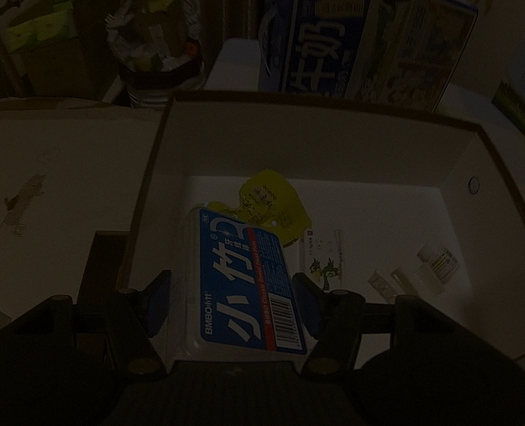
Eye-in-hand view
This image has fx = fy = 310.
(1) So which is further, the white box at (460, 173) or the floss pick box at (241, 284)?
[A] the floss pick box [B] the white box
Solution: B
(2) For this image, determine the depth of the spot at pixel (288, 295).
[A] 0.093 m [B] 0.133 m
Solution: B
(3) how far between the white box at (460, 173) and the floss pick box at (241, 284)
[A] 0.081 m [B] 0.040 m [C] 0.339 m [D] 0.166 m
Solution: C
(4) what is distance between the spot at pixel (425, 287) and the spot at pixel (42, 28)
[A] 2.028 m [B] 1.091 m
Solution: B
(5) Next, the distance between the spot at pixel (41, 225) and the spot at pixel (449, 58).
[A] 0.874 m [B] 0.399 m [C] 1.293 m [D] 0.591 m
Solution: A
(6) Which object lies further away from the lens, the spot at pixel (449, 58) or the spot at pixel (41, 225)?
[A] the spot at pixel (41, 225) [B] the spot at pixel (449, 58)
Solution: A
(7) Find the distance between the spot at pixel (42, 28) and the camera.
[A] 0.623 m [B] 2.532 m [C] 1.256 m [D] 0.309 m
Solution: A
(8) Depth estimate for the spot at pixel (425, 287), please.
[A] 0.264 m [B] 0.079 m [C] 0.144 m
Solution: A
